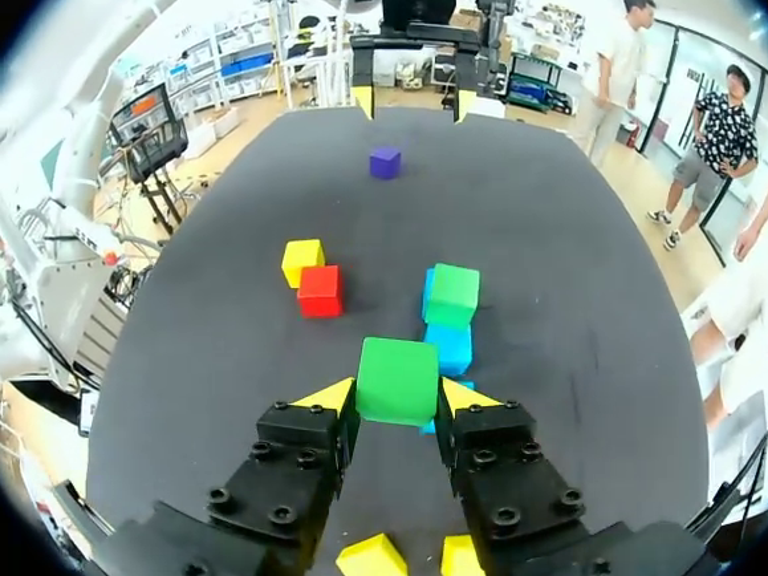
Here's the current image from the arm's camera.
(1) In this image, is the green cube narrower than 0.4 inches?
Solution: No.
